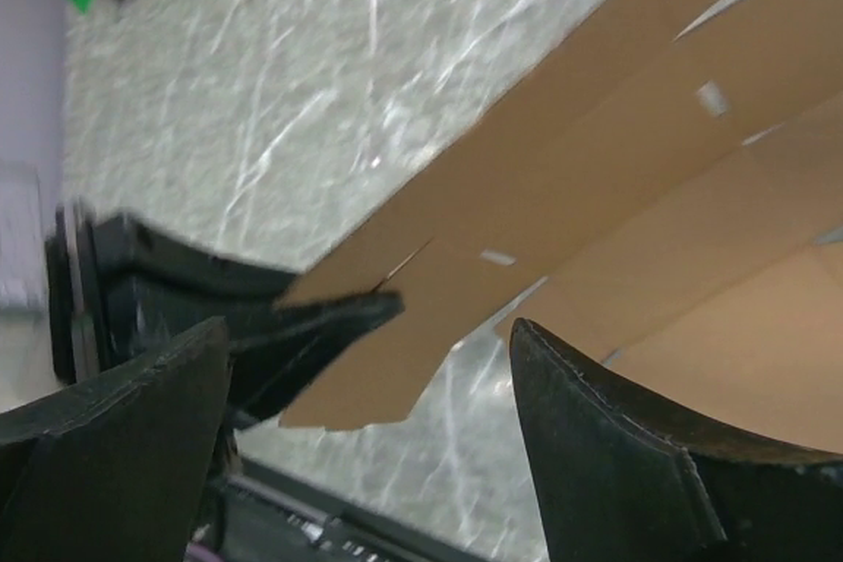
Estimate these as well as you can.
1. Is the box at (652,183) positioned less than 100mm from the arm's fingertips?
nope
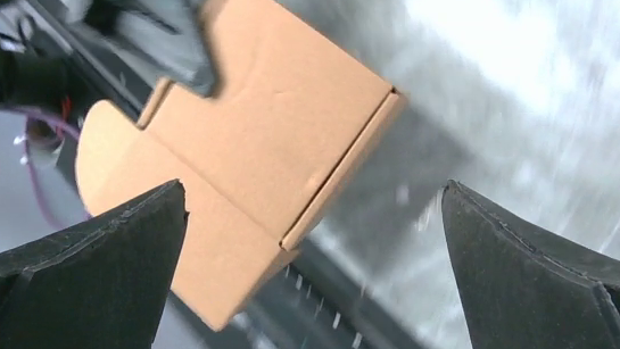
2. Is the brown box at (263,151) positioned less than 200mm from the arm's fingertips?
yep
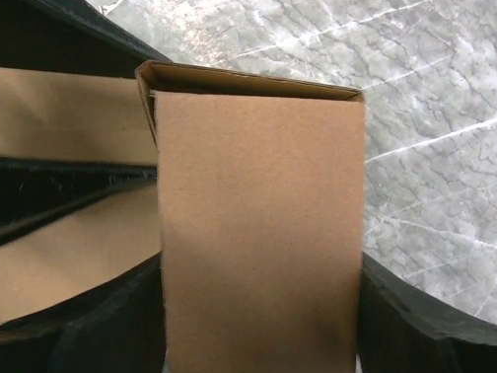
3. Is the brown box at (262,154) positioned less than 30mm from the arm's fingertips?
nope
